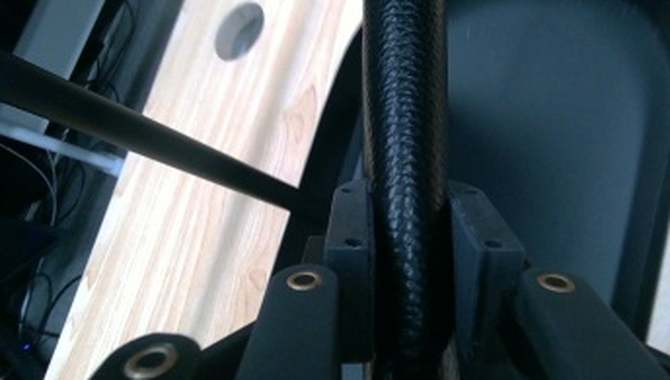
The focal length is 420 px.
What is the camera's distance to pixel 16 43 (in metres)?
1.45

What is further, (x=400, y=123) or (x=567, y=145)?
(x=567, y=145)

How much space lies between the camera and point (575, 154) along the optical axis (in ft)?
0.59

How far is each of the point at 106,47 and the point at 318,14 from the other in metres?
1.97

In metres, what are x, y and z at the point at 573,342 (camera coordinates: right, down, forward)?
(0.032, 0.020, 0.054)

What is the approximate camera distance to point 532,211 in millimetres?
183

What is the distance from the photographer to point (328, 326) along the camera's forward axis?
0.199 feet

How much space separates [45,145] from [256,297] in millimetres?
1383

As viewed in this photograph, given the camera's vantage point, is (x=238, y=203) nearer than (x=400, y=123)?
No

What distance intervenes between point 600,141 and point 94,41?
2070mm

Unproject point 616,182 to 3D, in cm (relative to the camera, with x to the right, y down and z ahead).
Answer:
(11.7, -0.3, 16.7)

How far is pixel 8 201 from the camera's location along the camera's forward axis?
1543mm

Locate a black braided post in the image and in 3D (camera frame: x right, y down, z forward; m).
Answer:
(404,152), at (0.016, -0.008, 0.096)

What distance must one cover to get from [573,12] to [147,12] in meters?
1.97

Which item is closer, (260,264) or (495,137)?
(495,137)

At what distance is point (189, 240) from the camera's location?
0.975 ft

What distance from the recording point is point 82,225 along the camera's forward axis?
152.4cm

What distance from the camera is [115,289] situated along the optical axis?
0.33m
